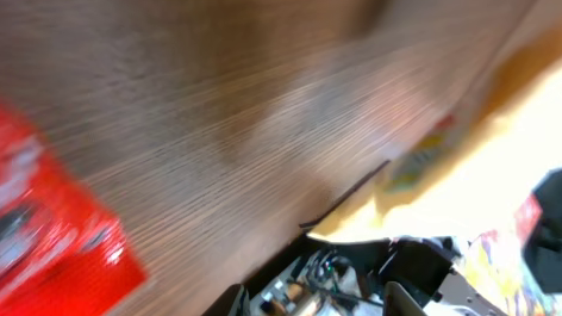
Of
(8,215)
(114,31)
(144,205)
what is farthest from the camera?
(144,205)

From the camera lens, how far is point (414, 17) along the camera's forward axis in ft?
0.821

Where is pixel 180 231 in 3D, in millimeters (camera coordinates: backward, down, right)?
(-205, 38, -52)

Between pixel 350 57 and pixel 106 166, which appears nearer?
pixel 106 166

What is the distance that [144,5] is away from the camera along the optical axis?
100mm

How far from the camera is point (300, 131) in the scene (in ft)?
0.774

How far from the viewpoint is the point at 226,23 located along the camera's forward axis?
0.414 feet

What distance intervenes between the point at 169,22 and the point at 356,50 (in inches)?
5.17

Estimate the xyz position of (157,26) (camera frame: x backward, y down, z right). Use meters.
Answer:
(-0.108, -0.035, -0.033)

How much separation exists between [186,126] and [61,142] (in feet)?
0.149

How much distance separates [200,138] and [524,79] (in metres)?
0.123

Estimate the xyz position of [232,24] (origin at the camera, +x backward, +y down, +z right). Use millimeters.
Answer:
(-128, -43, -15)

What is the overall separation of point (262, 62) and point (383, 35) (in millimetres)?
109

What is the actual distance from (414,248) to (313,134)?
297 mm

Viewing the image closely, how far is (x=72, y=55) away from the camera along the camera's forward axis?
95 mm

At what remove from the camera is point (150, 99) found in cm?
12.4

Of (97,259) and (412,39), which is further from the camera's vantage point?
(412,39)

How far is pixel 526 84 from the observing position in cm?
12.6

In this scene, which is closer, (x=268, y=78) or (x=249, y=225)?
(x=268, y=78)

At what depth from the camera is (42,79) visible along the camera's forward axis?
94 mm

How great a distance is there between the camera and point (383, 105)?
1.134ft

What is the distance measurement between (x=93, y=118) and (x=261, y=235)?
23.2 centimetres

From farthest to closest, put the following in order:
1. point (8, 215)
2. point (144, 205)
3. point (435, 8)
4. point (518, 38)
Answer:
point (518, 38), point (435, 8), point (144, 205), point (8, 215)
